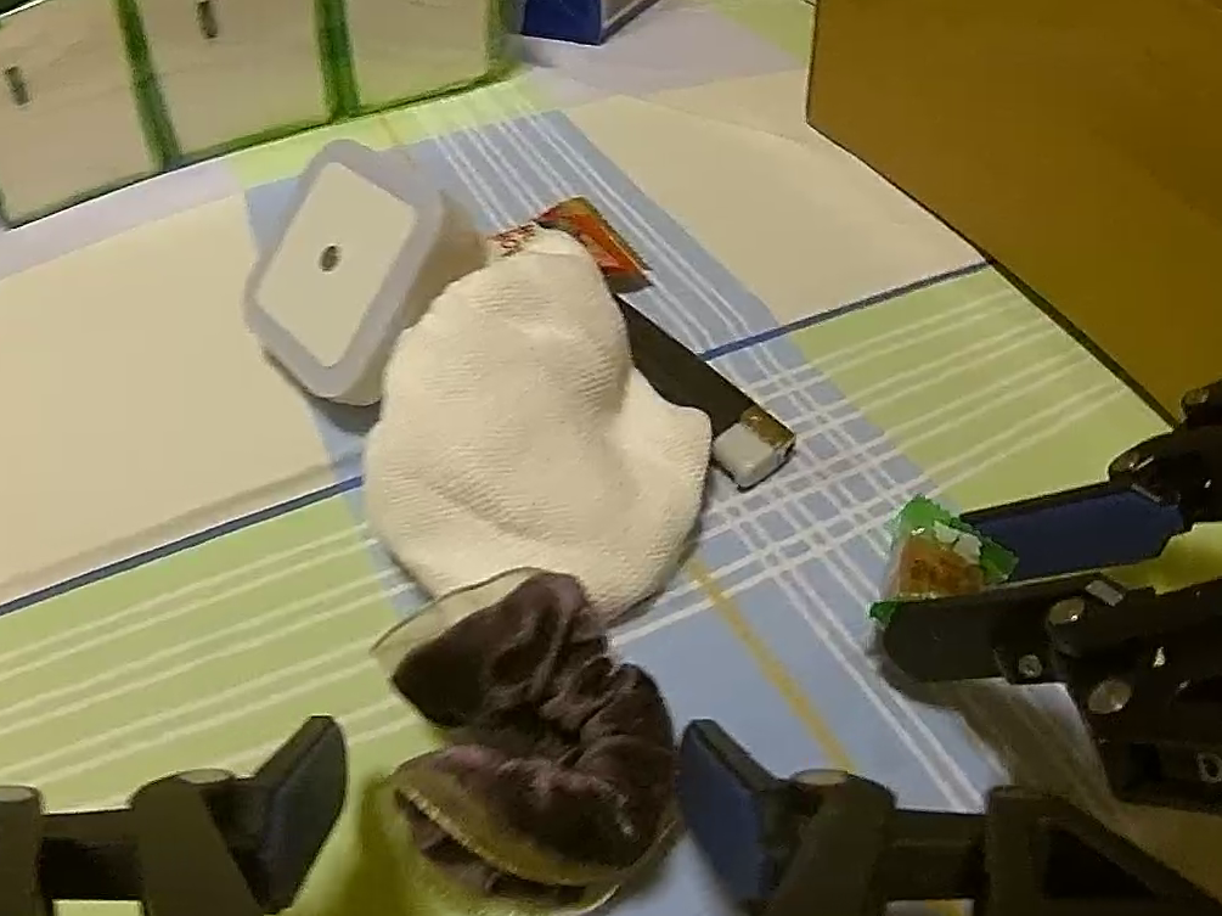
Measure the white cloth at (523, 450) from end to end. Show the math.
Physical size ≈ 8.2 cm
Opposite edges: (424, 313), (634, 604)
Apparent size = √((634 - 424)² + (604 - 313)²) = 359 px
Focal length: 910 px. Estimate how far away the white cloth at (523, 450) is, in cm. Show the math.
Depth = focal length × physical size / apparent size = 910 × 8.2 / 359 = 20.8 cm
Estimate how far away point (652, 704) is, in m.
0.16
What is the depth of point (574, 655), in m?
0.16
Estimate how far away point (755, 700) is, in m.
0.19
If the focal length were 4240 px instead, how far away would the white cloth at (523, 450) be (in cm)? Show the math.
Depth = focal length × physical size / apparent size = 4240 × 8.2 / 359 = 96.8 cm
